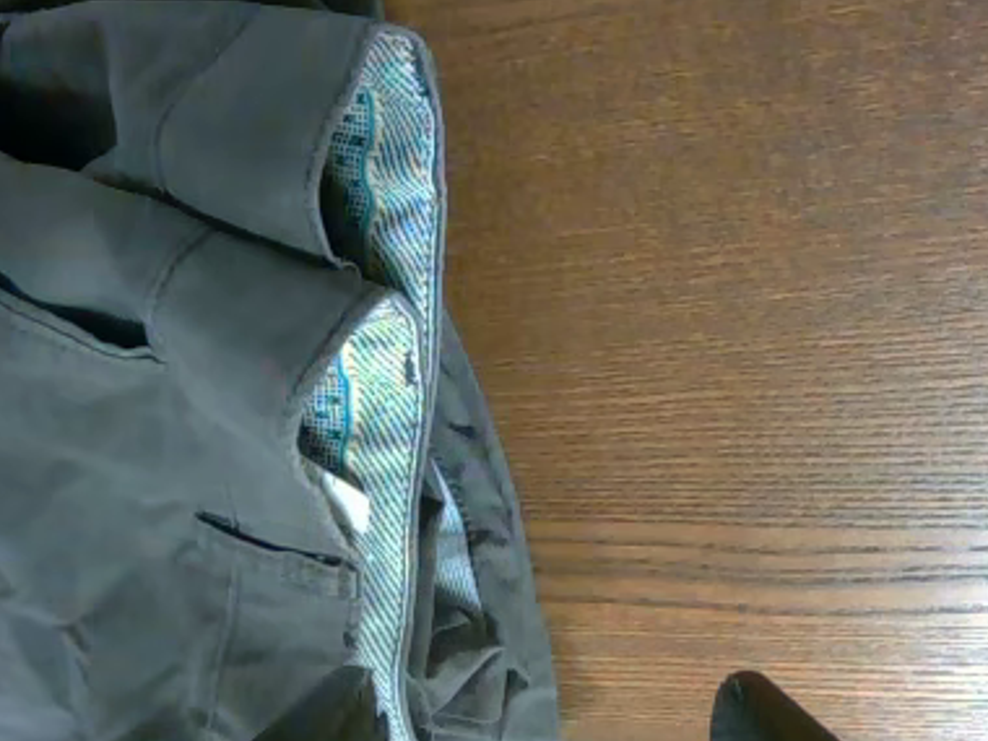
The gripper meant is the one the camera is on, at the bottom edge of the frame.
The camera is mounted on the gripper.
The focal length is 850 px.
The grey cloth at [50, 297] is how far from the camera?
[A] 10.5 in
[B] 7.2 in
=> [B] 7.2 in
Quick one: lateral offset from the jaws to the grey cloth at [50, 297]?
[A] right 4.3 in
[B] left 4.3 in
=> [B] left 4.3 in
